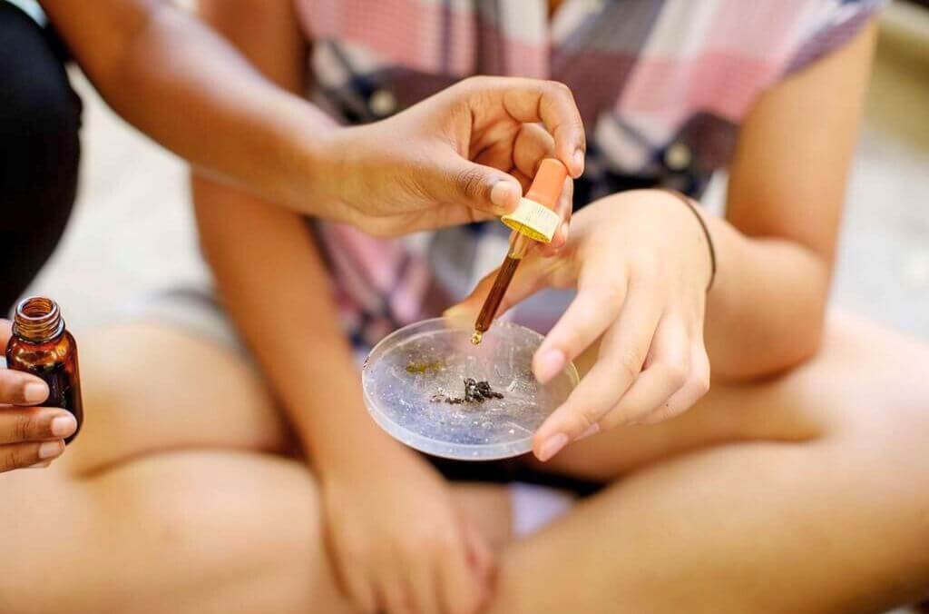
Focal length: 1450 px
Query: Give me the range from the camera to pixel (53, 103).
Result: 0.724m.
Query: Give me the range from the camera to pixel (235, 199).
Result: 0.779m.
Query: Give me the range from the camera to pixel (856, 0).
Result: 0.725m.
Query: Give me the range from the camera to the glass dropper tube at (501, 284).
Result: 0.596m.
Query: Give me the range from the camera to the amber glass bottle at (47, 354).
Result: 0.589m.
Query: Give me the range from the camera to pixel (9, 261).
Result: 0.748m.
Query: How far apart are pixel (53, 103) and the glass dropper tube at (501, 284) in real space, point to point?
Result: 0.271m.
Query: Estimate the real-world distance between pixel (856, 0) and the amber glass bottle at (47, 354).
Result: 0.425m.
